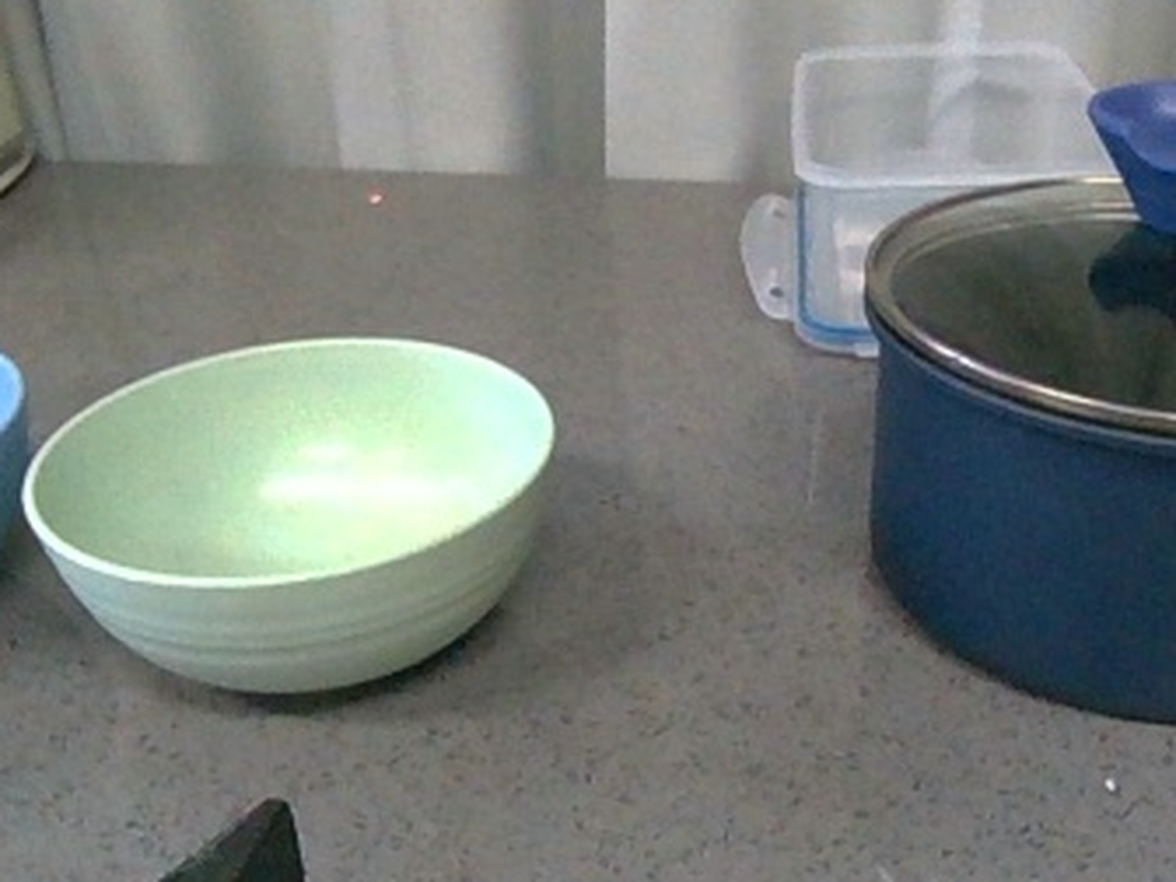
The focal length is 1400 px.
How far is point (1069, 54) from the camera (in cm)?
68.7
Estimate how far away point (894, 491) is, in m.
0.384
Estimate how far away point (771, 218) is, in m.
0.645
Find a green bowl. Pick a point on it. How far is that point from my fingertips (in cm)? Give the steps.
Where the fingertips would meet: at (842, 840), depth ≈ 10.0 cm
Green bowl: at (292, 512), depth ≈ 41.7 cm
Forward = object depth - fingertip depth = 41.7 - 10.0 = 31.7 cm
Right of the fingertips ≈ -14.0 cm
Down from the fingertips ≈ -2.7 cm
Distance = sqrt(forward^2 + right^2 + down^2) = sqrt(31.7^2 + (-14.0)^2 + (-2.7)^2) = 34.8 cm
